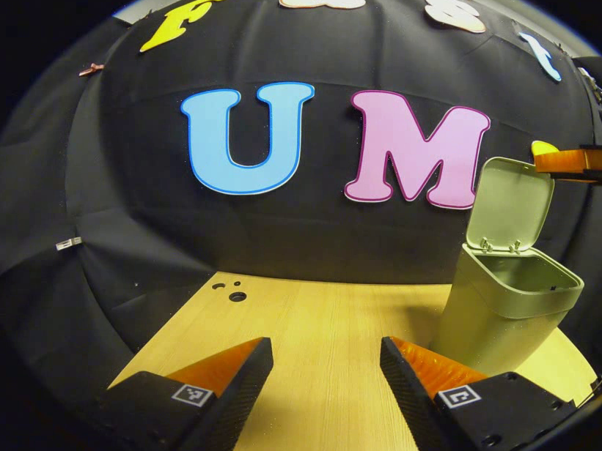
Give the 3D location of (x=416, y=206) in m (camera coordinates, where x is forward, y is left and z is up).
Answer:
(0.535, -0.286, 0.058)

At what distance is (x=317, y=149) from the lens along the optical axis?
0.501 meters

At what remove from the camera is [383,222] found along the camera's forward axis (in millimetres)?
564

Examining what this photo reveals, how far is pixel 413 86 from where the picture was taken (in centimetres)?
41.2

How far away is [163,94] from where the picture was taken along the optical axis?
449 mm

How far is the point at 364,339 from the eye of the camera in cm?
46.0

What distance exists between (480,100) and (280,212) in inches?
24.87

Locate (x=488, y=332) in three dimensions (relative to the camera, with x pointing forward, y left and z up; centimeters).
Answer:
(21.5, -25.6, -16.7)

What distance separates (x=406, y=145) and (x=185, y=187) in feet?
1.832

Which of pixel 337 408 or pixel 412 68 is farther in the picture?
pixel 412 68

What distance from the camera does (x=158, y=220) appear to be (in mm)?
613

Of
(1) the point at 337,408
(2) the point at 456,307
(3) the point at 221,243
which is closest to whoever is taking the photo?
(1) the point at 337,408

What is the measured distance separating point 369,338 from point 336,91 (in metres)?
0.639

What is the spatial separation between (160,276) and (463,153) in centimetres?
99.8

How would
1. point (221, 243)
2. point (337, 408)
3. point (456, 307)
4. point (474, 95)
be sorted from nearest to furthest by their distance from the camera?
point (337, 408) < point (456, 307) < point (474, 95) < point (221, 243)

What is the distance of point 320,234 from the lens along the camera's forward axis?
1.965 ft

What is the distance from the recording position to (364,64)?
405mm

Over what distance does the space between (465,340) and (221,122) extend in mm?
688

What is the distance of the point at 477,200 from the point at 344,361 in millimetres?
441

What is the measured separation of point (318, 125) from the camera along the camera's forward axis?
0.477m

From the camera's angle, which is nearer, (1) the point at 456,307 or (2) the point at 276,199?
(1) the point at 456,307

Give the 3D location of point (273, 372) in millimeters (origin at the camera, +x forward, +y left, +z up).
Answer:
(376, 63, -325)
